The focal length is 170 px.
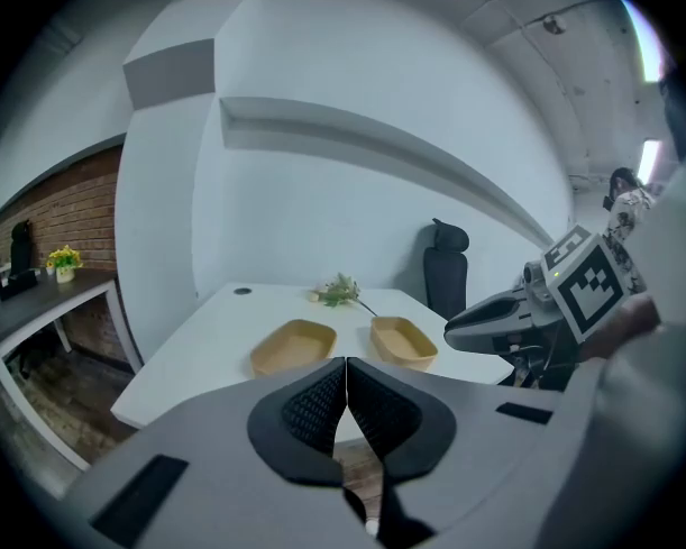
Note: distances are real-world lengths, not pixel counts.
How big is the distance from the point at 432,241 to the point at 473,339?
90.8 cm

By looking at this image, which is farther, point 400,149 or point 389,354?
point 400,149

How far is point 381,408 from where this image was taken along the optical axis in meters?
0.066

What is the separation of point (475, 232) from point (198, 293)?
160.0 cm

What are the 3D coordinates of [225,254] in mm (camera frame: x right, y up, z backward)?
(-518, 88, -660)

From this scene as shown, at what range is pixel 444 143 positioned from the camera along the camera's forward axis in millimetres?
626

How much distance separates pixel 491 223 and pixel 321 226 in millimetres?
1300

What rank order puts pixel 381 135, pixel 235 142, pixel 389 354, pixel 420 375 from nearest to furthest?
pixel 420 375 → pixel 389 354 → pixel 235 142 → pixel 381 135

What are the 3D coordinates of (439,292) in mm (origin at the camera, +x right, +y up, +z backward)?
(496, -93, -802)

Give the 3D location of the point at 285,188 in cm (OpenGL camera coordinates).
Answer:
(-24.5, 37.0, -66.1)

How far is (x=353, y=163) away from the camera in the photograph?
0.703 m

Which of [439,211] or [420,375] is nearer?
[420,375]

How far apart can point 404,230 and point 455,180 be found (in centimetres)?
51.6

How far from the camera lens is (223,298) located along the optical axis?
19.85 inches

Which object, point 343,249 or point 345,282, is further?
point 343,249

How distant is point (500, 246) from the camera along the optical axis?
3.748 feet

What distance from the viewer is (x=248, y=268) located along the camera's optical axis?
70.5 cm

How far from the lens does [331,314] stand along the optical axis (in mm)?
517

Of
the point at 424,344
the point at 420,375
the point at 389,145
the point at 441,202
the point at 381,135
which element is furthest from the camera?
the point at 441,202

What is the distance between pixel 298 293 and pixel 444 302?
2.449ft

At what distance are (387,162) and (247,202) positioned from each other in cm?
68.6

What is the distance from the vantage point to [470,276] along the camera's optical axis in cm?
110.5

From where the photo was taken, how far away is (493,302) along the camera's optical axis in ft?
0.567
